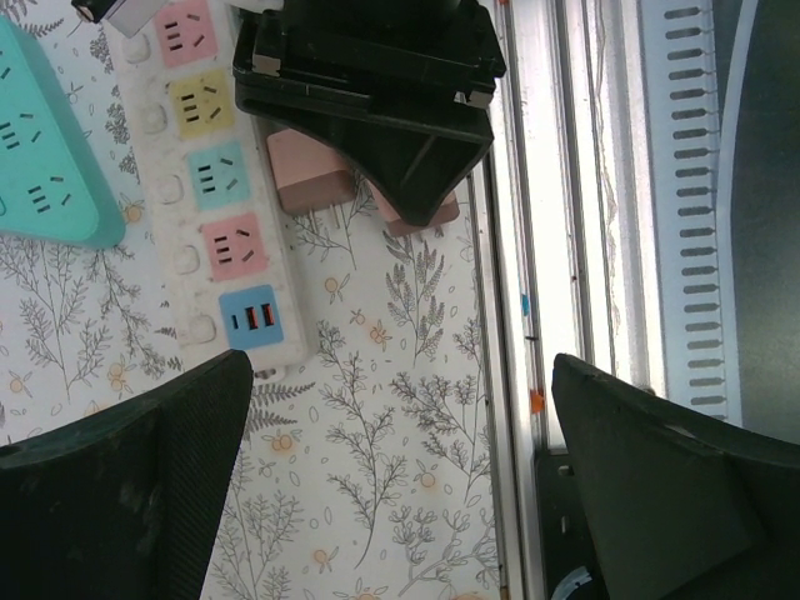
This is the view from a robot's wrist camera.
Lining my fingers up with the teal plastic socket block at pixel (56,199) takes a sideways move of 8 inches left.
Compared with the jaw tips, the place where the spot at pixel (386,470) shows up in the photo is lower.
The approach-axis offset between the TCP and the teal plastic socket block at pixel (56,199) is 6 inches.
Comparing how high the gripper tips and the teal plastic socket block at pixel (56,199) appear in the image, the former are lower.
